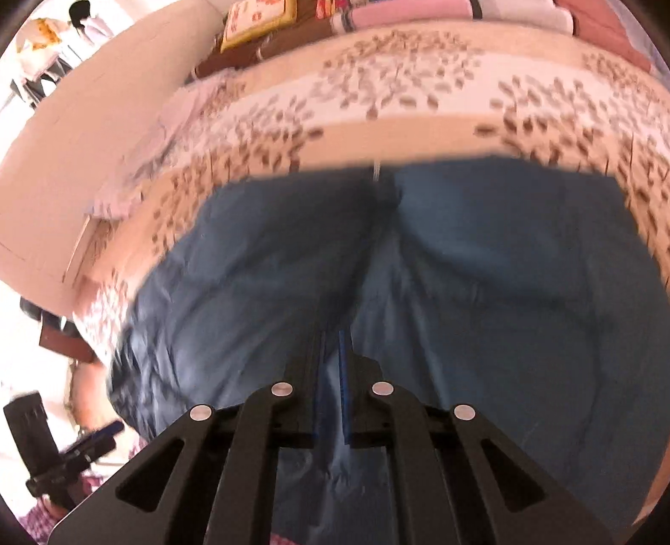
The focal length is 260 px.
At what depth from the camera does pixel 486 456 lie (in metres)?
0.05

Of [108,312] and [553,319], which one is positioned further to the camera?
[108,312]

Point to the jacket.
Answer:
(483, 302)

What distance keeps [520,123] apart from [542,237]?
0.21 m

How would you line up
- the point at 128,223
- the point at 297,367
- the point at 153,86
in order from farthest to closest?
1. the point at 153,86
2. the point at 128,223
3. the point at 297,367

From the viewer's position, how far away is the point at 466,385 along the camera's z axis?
0.477ft

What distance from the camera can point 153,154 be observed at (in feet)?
1.98

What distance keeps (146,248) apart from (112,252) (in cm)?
24.8

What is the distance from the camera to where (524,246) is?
0.15 metres

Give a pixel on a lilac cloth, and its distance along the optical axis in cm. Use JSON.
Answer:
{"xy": [163, 153], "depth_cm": 61.8}

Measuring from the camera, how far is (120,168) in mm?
626

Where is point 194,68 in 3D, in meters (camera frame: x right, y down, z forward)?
(-0.608, -0.893, 0.765)

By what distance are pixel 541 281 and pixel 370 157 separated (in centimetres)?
23.2

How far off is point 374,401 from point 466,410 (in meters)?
0.03

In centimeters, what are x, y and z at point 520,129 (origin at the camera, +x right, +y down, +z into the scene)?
(23.2, -17.9, 23.2)

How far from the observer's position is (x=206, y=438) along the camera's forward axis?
5.4 cm

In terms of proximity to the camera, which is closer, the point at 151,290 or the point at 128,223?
the point at 151,290

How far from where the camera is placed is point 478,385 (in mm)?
143

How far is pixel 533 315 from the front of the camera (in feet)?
0.49
